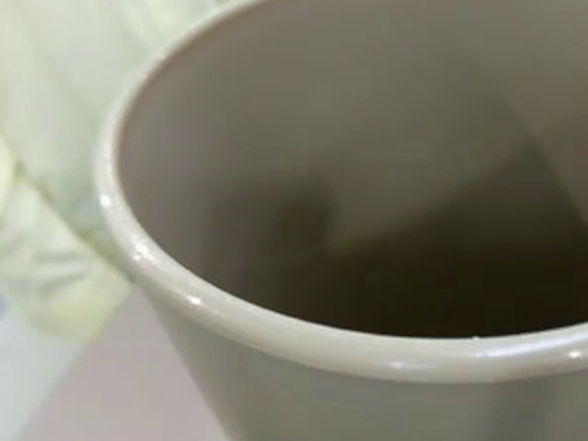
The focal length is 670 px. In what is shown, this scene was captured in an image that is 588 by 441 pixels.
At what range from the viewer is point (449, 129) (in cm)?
12.1

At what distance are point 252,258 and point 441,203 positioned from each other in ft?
0.13

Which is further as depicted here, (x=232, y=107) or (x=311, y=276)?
(x=311, y=276)

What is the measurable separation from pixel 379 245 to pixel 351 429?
7.3 centimetres

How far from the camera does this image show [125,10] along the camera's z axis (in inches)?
23.05

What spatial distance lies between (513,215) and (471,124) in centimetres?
2.2

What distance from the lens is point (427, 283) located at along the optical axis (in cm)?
14.3

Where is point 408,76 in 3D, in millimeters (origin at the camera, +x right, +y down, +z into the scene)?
(20, -26, 116)

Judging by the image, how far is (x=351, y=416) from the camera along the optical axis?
6.4 centimetres

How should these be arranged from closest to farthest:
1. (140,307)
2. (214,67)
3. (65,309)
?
(214,67), (140,307), (65,309)

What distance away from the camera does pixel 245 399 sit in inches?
2.77

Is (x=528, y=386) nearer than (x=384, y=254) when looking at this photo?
Yes

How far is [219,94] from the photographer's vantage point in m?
0.10

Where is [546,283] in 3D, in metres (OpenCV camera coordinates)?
(0.053, 0.014, 0.134)

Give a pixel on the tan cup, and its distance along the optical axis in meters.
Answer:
(452, 283), 0.143 meters

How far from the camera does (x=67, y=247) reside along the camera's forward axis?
2.072 feet

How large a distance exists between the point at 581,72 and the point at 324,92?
45 millimetres

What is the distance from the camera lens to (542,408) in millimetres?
59
